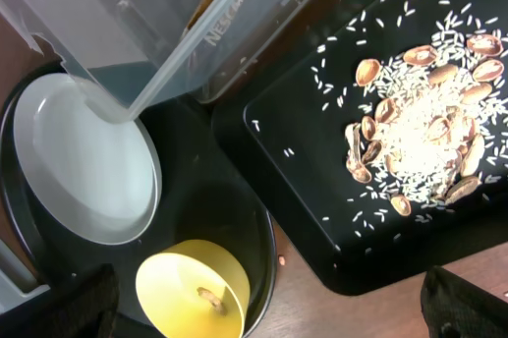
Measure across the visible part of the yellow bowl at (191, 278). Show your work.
Physical size ≈ 11.8 cm
Edges: (137, 290), (249, 290)
Size in the image = 249 − 137 = 112 px
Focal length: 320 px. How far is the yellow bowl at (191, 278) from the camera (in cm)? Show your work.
Distance = focal length × physical size / size in the image = 320 × 11.8 / 112 = 33.7 cm
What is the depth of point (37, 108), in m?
0.332
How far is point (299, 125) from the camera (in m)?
0.263
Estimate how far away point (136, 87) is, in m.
0.221
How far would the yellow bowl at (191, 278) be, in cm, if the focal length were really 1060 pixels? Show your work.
Distance = focal length × physical size / size in the image = 1060 × 11.8 / 112 = 111.7 cm
